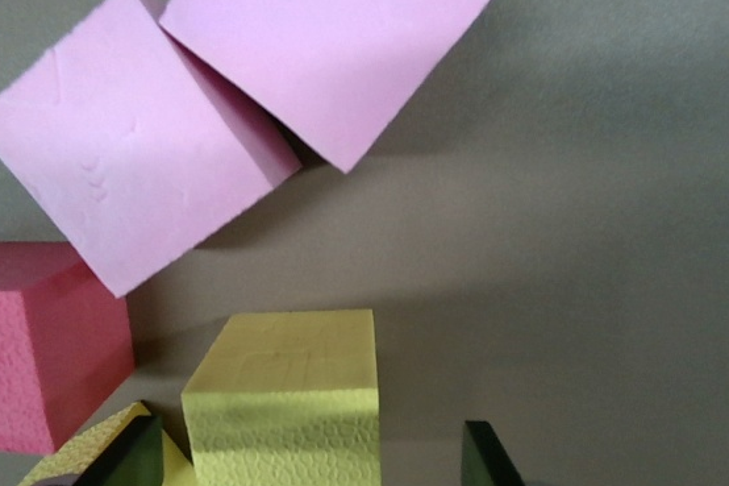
> How far sideways must you move the gripper to be aligned with the yellow block at (280, 399)? Give it in centimetres. Count right as positive.
-0.9
> Looking at the gripper, is the darker pink block at (26, 349) off to its left or its right?
left
> how far away is the yellow block at (280, 399) from the camera in this shot
Give it in centimetres.
15.4
> The darker pink block at (26, 349) is how far from the camera? Give it in centimetres.
15.9
